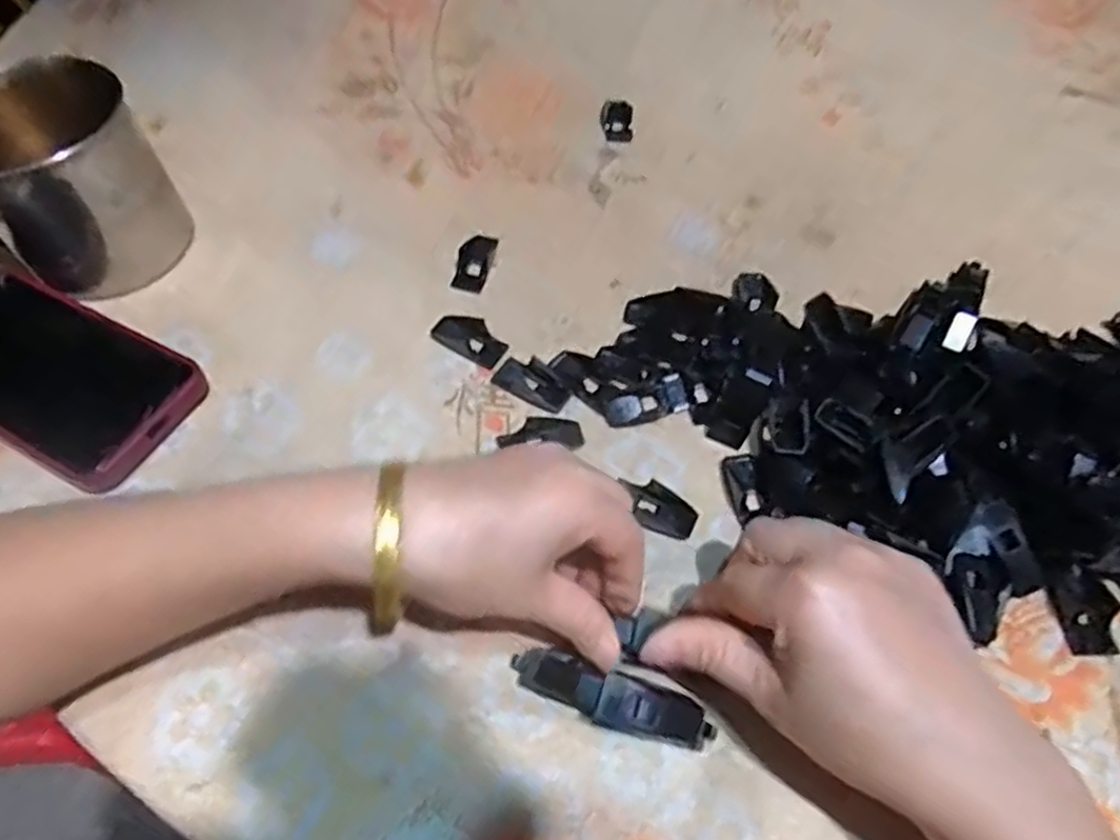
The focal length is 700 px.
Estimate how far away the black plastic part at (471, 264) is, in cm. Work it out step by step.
Opposite edges: (481, 234), (467, 292)
Physical size: about 3.5 cm
Size in the image = sqrt((481 - 467)^2 + (292 - 234)^2) = 60 px
Depth = focal length * physical size / size in the image = 700 * 3.5 / 60 = 40.8 cm
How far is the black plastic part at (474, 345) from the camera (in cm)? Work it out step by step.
Opposite edges: (439, 320), (503, 355)
Physical size: about 4.0 cm
Size in the image = sqrt((503 - 439)^2 + (355 - 320)^2) = 73 px
Depth = focal length * physical size / size in the image = 700 * 4.0 / 73 = 38.4 cm
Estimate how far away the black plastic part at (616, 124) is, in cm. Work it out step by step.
Opposite edges: (616, 100), (616, 143)
Physical size: about 3.1 cm
Size in the image = 143 - 100 = 43 px
Depth = focal length * physical size / size in the image = 700 * 3.1 / 43 = 50.5 cm
